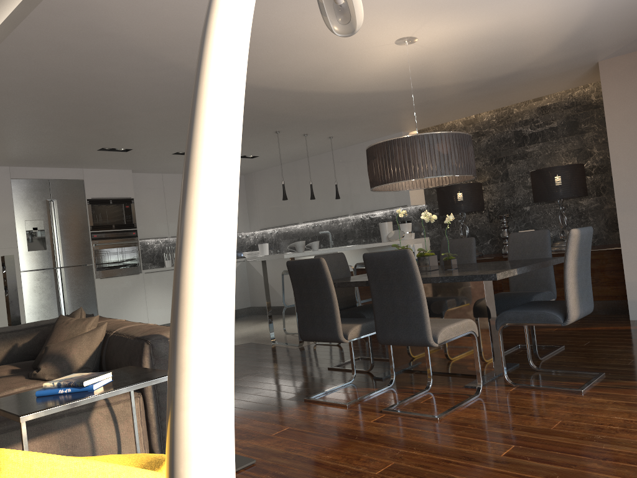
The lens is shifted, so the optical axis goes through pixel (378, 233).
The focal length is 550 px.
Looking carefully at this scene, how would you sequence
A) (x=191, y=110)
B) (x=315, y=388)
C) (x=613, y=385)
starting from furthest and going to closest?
(x=315, y=388) → (x=613, y=385) → (x=191, y=110)

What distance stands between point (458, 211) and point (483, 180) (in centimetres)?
72

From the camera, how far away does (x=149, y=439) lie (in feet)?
9.29

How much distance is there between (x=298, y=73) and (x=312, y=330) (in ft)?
7.25

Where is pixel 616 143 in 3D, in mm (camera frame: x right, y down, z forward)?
(2266, -859, 5219)

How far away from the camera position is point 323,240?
921 cm

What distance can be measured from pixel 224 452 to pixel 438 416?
2.86m

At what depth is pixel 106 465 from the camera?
625mm

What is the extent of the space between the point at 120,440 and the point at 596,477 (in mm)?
2206

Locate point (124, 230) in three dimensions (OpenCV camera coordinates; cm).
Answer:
(-370, -4, 796)

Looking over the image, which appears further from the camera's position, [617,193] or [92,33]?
[617,193]

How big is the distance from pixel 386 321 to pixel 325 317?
0.52m

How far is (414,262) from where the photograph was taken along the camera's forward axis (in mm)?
3034

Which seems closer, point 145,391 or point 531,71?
point 145,391

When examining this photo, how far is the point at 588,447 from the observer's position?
2.45 meters

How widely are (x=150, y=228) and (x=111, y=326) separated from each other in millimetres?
5279

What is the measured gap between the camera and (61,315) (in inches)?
153

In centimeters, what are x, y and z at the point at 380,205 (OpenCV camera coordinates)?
(3, -41, 794)

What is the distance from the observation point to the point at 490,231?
721 centimetres

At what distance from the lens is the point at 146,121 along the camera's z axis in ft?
18.2

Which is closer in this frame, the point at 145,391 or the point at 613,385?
the point at 145,391

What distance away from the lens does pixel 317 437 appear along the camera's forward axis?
9.77 feet

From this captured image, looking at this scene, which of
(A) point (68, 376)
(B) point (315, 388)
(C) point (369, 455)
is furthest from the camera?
(B) point (315, 388)
